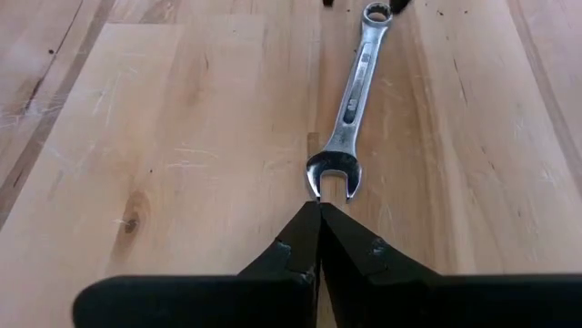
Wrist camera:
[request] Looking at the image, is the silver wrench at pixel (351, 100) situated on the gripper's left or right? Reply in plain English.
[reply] To bring the tool in line with the silver wrench at pixel (351, 100), nudge it right.
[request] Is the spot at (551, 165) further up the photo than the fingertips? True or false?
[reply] True.
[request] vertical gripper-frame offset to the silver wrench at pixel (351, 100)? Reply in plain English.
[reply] For the arm to point straight at the silver wrench at pixel (351, 100), its up/down shift in the gripper's own frame is 38 mm up.
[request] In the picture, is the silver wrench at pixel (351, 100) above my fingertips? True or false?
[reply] True.
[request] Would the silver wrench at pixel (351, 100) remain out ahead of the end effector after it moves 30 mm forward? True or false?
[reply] true
